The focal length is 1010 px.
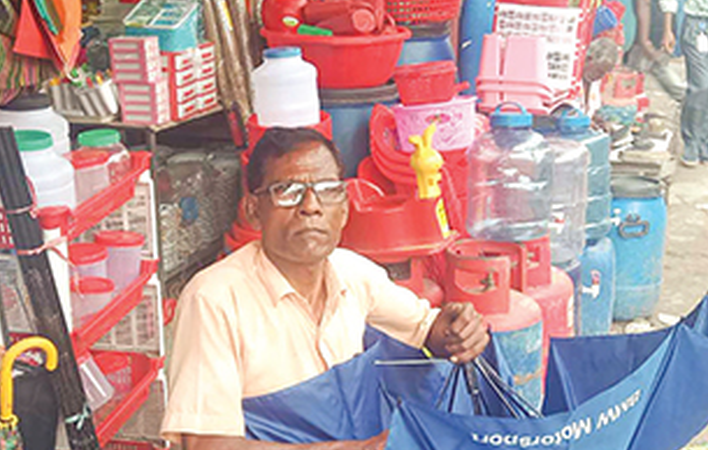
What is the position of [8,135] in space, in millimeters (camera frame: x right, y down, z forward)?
(-870, -223, 2585)

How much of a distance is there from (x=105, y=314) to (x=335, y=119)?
5.86 ft

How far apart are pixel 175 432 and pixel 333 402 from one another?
0.40 metres

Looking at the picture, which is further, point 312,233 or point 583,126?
point 583,126

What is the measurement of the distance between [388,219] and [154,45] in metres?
1.21

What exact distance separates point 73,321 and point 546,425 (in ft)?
5.04

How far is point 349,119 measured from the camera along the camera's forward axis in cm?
448

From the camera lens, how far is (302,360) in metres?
2.36

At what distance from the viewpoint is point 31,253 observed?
8.53 feet

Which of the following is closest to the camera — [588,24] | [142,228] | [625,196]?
[142,228]

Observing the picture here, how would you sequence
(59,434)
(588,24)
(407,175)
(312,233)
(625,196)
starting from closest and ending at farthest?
(312,233) < (59,434) < (407,175) < (625,196) < (588,24)

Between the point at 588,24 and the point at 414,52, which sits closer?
the point at 414,52

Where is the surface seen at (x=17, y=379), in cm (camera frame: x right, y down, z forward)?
(-84, 38, 251)

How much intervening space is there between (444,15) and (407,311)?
259 cm

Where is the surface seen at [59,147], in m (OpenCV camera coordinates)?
(-0.88, -0.23, 3.07)

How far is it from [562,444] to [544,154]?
3.14m

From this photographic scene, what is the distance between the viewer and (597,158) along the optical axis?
5187 mm

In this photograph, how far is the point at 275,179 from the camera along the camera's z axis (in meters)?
2.32

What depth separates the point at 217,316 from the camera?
224cm

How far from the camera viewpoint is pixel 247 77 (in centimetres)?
481

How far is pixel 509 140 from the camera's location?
15.8ft

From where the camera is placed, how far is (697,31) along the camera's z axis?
8.69 meters
